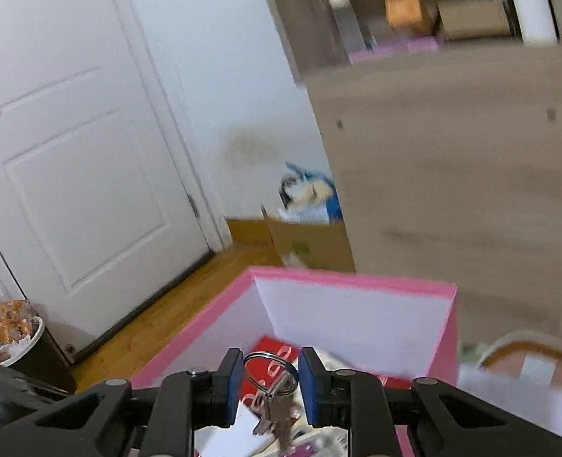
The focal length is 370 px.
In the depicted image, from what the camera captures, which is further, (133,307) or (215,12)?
(133,307)

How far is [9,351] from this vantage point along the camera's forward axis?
836mm

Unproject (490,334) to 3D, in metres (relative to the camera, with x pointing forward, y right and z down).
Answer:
(0.600, 0.397, 0.188)

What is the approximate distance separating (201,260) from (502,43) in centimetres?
136.2

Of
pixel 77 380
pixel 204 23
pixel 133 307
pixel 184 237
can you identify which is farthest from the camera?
pixel 184 237

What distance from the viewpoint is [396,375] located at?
1.001ft

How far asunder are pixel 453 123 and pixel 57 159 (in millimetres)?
1157

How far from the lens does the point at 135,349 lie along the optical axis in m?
1.09

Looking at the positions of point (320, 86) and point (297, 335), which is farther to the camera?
point (320, 86)

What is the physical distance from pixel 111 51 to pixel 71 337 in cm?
105.7

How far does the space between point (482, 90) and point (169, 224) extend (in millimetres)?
1236

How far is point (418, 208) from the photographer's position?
23.59 inches

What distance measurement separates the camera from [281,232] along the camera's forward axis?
104.2 cm

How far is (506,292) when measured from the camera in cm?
54.3

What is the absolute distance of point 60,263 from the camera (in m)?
1.09

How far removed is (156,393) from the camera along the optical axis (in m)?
0.08

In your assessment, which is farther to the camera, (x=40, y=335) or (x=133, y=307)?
(x=133, y=307)

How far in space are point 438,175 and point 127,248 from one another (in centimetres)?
111.1

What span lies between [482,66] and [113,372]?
3.897 ft

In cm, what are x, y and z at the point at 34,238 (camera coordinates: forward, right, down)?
(101.9, -80.1, 1.1)

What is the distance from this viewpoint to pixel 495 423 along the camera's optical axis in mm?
63

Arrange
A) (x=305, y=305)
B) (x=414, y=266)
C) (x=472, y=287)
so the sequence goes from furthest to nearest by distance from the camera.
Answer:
(x=414, y=266), (x=472, y=287), (x=305, y=305)

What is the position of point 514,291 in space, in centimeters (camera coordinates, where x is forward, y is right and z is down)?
(53.2, 39.6, 9.4)
